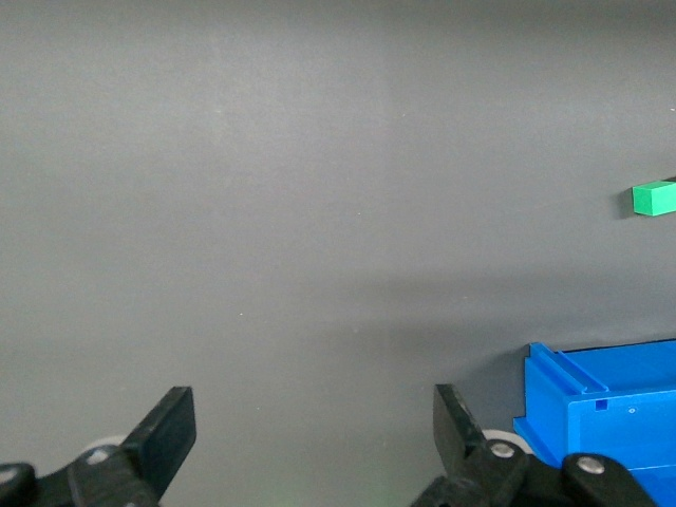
Q1. In the approach direction, what's the distance between the fingertips and the blue bin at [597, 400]?
A1. 25.0 cm

Q2. Does the end effector need a leftward or rightward shift to align with the blue bin?
A2. right

